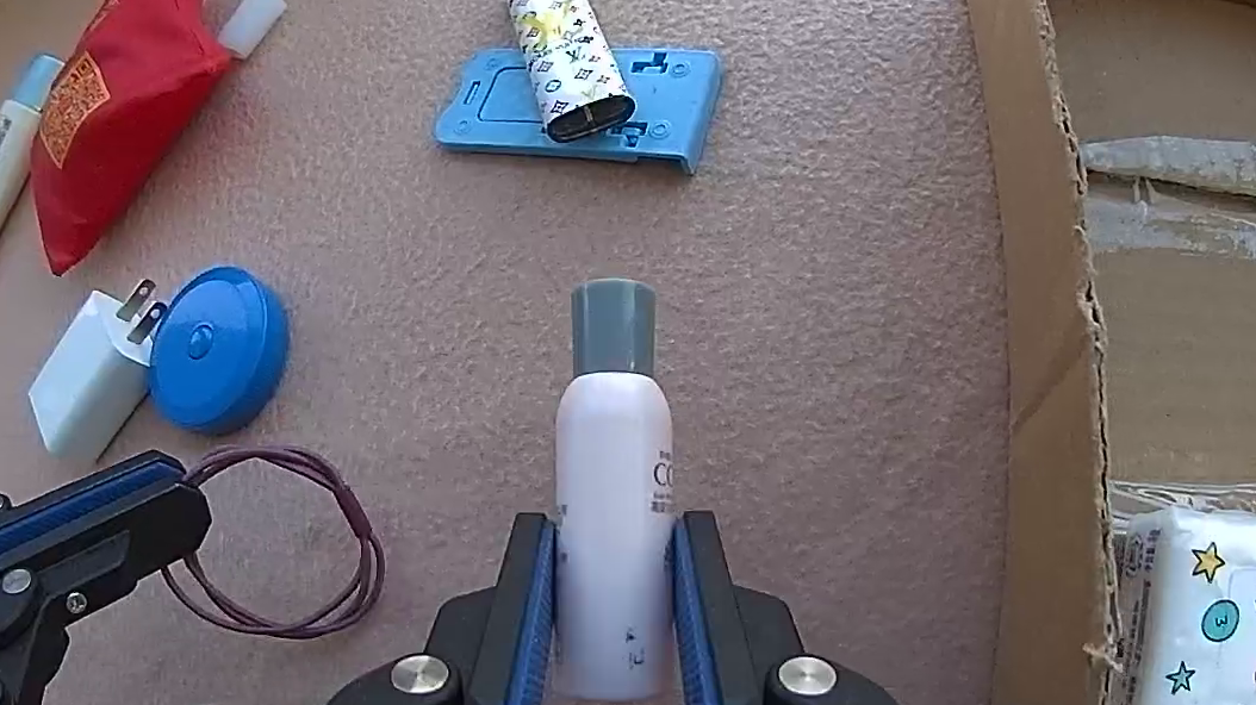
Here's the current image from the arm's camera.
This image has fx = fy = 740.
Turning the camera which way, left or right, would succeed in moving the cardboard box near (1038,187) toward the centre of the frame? right
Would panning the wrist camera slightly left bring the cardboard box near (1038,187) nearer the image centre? no
